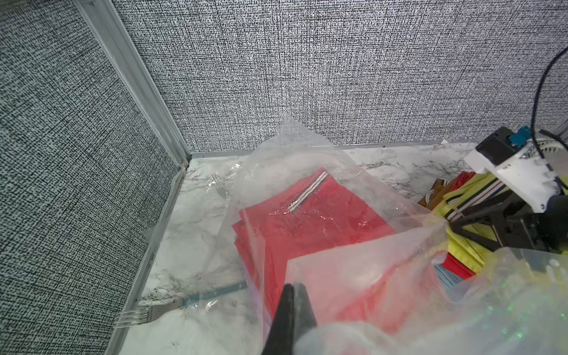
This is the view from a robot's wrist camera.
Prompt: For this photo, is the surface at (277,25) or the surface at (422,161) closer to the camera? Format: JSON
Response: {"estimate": "surface at (277,25)"}

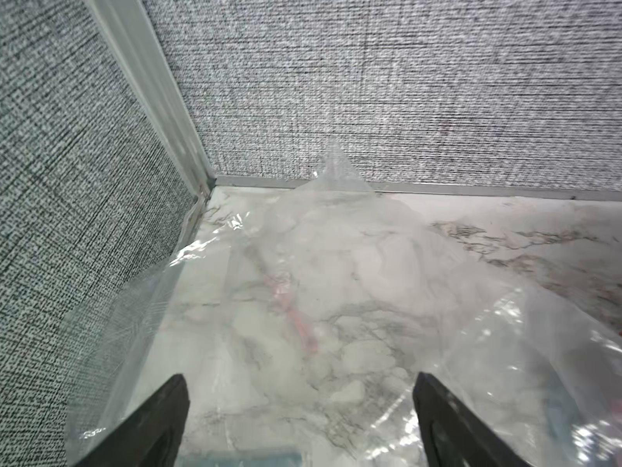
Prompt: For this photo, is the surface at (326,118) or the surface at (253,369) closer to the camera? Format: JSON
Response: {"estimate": "surface at (253,369)"}

